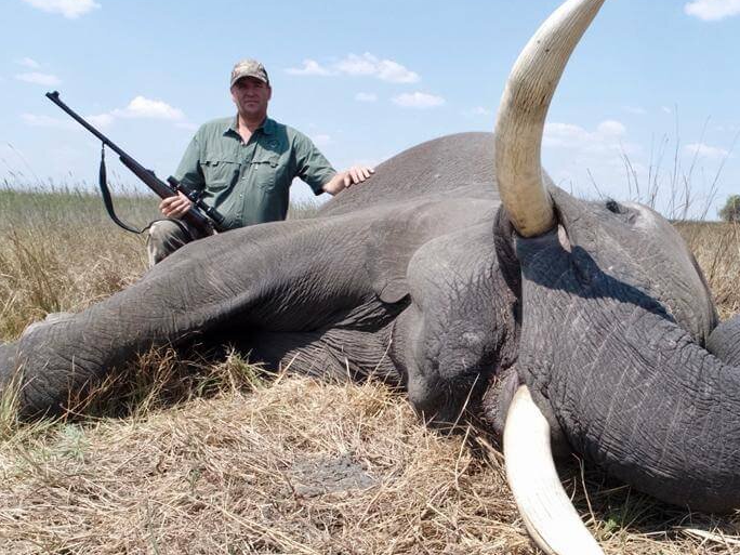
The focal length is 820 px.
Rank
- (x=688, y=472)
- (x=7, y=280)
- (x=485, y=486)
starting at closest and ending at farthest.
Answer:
(x=688, y=472) < (x=485, y=486) < (x=7, y=280)

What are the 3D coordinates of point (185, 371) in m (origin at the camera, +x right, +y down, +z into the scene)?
(-0.82, 0.42, 3.78)

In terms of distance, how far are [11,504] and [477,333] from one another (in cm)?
161

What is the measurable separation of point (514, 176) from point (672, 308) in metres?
0.66

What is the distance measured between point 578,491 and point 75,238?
6369mm

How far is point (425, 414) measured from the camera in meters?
3.12

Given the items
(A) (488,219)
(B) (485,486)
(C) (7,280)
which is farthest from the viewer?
(C) (7,280)

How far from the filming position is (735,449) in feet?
7.08

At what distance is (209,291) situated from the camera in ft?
12.0

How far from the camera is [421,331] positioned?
305 centimetres

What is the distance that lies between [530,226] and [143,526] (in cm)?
150

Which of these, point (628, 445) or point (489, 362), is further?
point (489, 362)

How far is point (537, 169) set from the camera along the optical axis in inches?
96.4

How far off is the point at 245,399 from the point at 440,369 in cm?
114

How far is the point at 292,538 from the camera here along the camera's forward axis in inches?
95.9

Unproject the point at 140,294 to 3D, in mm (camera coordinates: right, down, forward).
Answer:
(-972, 74, 3603)

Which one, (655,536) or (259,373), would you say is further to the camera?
(259,373)

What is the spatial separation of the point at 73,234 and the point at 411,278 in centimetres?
589

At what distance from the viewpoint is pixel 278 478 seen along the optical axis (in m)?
2.81

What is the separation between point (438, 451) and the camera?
2944 mm

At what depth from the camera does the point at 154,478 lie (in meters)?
2.91

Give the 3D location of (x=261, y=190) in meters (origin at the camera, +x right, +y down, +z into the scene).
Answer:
(-0.73, -0.59, 5.68)

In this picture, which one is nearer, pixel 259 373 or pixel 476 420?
pixel 476 420
